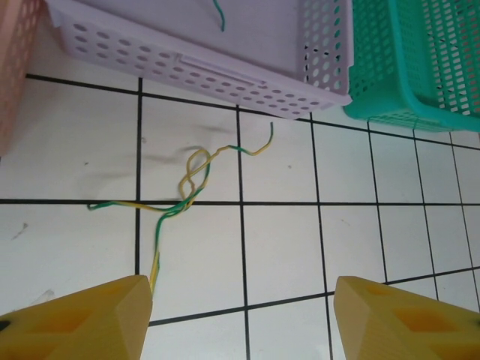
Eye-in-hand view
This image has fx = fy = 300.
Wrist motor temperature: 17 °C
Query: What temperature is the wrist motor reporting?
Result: The wrist motor is reporting 17 °C.
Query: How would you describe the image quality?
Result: Slightly soft and grainy.
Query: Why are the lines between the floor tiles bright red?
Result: They aren't red; the lines between the tiles are black.
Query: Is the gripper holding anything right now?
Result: No, the gripper's jaws are apart with nothing between them in its grasp.
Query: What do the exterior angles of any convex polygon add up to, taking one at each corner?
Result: They always add up to 360 degrees.
Query: My camera shows the lilac basket near (x=188, y=67); should I move up or down in this frame to point straight at it?
Result: Up.
